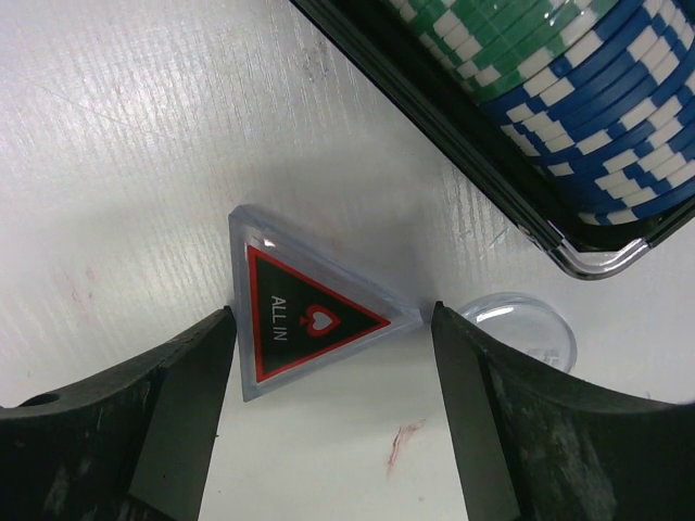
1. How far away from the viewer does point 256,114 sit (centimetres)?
12.6cm
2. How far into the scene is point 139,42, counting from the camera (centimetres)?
11.8cm
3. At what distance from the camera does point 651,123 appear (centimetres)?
8.2cm
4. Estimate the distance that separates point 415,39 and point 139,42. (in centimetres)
8.0cm
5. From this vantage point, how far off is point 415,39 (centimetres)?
8.9cm
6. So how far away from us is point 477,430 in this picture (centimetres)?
10.1cm
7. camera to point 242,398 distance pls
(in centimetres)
16.7cm
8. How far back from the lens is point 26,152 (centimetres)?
13.0cm
